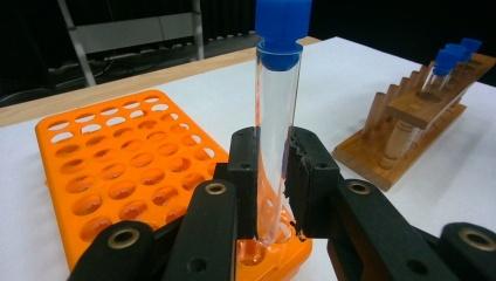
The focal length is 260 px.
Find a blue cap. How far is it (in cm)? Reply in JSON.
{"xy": [447, 59], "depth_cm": 21.4}
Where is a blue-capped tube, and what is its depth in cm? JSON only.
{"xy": [283, 14], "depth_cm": 5.7}
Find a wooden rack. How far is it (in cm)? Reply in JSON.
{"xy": [408, 120], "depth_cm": 21.2}
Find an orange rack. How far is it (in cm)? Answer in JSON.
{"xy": [130, 155], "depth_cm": 20.9}
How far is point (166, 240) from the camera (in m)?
0.069
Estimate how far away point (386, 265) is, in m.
0.047
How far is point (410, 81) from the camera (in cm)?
30.3
